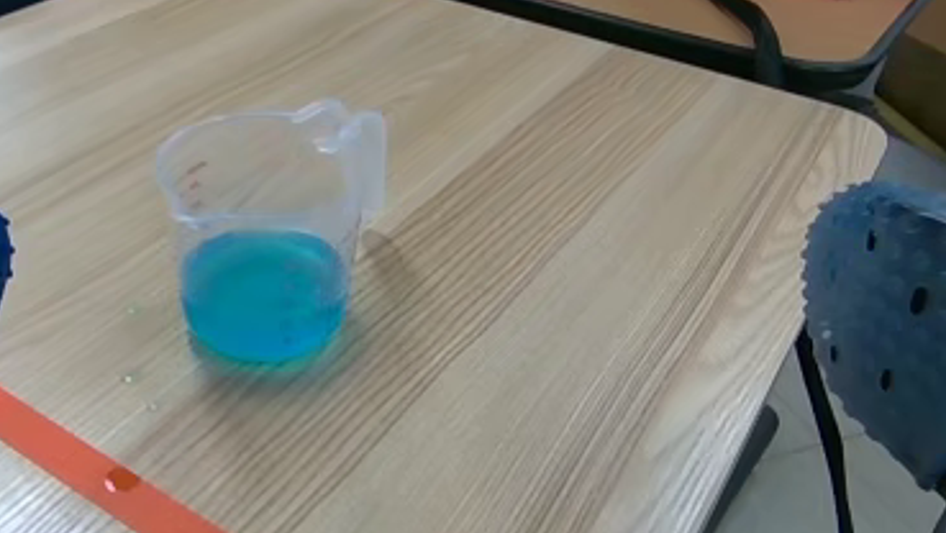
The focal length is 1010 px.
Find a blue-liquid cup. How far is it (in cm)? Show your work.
Position in the image: (273, 190)
Opposite edges: (265, 113), (304, 353)
Span in the image = sqrt((304 - 265)**2 + (353 - 113)**2) = 243 px
Real span ~ 11.1 cm
Depth = focal length * real span / span in the image = 1010 * 11.1 / 243 = 46.1 cm
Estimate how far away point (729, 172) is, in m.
0.601
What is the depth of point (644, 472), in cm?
39.7
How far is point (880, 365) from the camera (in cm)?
9.7
